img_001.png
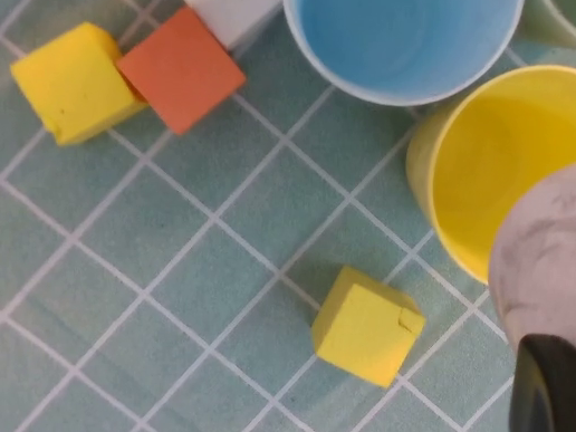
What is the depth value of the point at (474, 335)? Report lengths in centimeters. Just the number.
32.2
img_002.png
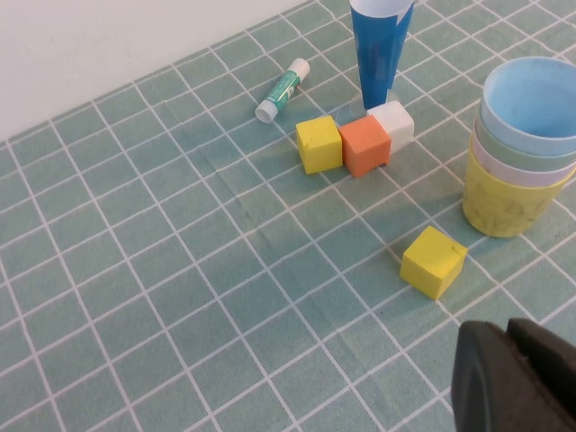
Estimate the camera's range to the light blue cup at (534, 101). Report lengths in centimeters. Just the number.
40.2
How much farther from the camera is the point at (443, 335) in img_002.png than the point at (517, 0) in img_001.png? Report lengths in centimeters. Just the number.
20.3
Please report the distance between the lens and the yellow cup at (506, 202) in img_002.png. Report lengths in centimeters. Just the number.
40.5
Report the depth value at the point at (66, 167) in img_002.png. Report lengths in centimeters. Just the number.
54.9
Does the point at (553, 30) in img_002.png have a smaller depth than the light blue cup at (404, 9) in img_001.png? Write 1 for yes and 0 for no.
0
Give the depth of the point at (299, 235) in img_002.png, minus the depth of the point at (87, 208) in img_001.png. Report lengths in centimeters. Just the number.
17.0
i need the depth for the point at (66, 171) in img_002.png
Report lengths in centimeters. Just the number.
54.6
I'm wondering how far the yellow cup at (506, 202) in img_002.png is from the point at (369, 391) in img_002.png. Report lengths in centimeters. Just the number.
17.1
